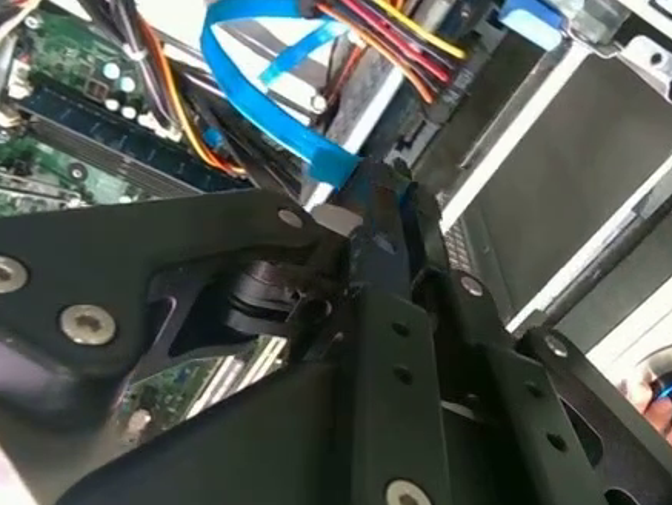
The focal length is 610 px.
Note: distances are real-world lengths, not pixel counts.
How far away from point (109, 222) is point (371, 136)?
0.119 meters

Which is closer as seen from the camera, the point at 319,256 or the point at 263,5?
the point at 319,256

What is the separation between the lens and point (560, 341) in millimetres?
121

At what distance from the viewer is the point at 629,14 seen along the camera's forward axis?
16.2 cm

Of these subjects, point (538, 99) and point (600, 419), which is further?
point (538, 99)

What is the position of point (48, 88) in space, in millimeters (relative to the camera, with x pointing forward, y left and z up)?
(315, 149, 85)

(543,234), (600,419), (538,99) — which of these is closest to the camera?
(600,419)

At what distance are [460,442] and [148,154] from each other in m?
0.272

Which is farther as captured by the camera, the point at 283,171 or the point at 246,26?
the point at 246,26

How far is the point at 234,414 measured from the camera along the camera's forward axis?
0.240ft

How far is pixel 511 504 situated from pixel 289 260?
0.170 feet

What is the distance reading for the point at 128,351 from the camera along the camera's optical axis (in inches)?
2.78

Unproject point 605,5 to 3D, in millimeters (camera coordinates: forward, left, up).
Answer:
(160, -72, 66)

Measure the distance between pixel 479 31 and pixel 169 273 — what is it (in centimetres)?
12.0

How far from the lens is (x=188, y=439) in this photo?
0.068m

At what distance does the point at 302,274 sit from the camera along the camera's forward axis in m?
0.109

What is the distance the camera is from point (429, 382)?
83mm

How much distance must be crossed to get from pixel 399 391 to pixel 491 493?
18mm

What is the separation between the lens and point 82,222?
85 millimetres

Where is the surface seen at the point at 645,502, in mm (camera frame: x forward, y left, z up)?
(95, -49, -39)

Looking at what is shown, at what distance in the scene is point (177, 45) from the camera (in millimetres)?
323

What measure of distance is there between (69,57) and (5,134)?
0.062 meters

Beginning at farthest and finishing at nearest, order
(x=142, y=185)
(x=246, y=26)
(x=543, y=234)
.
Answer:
1. (x=142, y=185)
2. (x=246, y=26)
3. (x=543, y=234)
